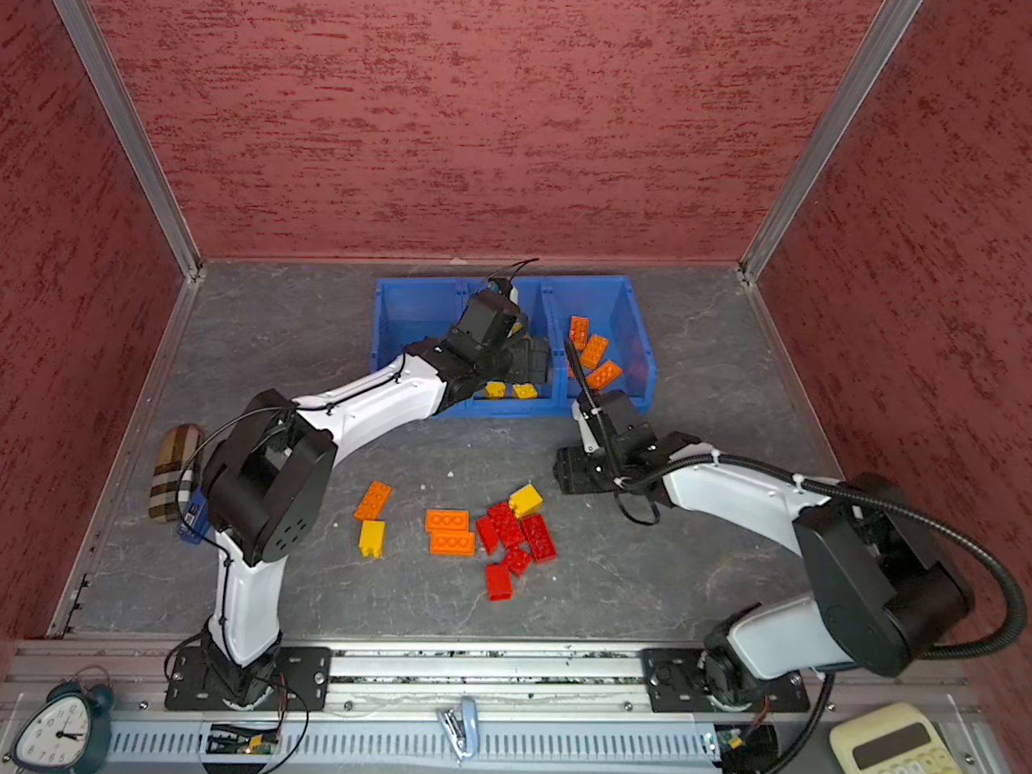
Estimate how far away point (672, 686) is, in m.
0.749
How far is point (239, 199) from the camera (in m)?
1.152
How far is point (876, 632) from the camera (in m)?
0.444
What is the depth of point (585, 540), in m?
0.880
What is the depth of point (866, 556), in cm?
45.2
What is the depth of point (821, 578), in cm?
47.3
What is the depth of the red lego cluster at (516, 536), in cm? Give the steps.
Edge pixels: (487, 551), (545, 521)
Physical size: about 9.7 cm
Apparent size = sqrt((545 - 487)^2 + (551 - 521)^2) = 65 px
Focal length: about 590 px
Distance from the camera = focal length * physical size / apparent size = 590 * 9.7 / 65 = 88.0 cm
